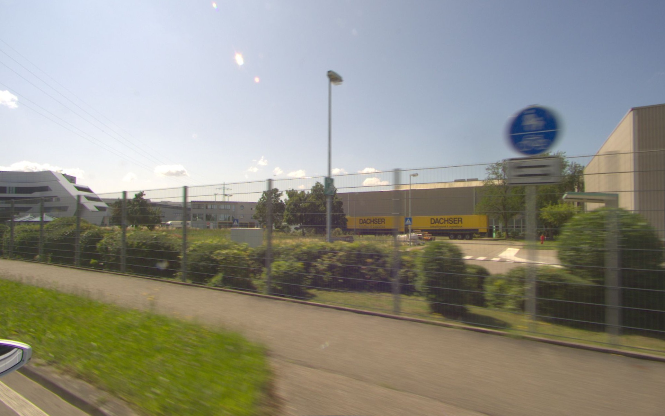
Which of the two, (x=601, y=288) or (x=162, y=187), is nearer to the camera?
(x=601, y=288)

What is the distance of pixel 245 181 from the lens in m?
6.70

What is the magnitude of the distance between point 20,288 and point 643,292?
436 inches

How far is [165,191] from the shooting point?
803cm

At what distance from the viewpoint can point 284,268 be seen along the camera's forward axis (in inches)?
297

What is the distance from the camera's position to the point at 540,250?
3567 cm

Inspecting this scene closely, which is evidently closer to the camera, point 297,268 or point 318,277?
point 297,268

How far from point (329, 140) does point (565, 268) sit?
27.5ft

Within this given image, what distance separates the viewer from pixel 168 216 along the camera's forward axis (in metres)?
7.86

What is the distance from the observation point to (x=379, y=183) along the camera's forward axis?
525 cm

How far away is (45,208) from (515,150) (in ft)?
45.9

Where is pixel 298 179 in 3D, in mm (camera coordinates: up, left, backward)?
(590, 609, -5995)

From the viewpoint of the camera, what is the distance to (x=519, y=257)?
2770cm

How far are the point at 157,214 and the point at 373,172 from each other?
5.66 metres

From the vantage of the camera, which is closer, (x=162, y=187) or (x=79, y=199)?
(x=162, y=187)

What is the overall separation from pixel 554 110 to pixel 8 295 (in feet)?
28.1

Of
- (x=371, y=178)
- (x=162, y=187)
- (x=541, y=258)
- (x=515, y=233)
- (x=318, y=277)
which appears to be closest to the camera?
(x=371, y=178)

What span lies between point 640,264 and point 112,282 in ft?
33.7

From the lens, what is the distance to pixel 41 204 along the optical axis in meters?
11.6

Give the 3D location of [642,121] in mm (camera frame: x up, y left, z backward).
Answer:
(6211, -21473, -23608)

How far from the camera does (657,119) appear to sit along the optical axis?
2321 cm

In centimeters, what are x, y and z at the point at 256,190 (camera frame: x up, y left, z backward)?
(43, 146, -648)

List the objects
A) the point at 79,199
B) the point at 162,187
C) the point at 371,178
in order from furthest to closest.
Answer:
the point at 79,199 → the point at 162,187 → the point at 371,178
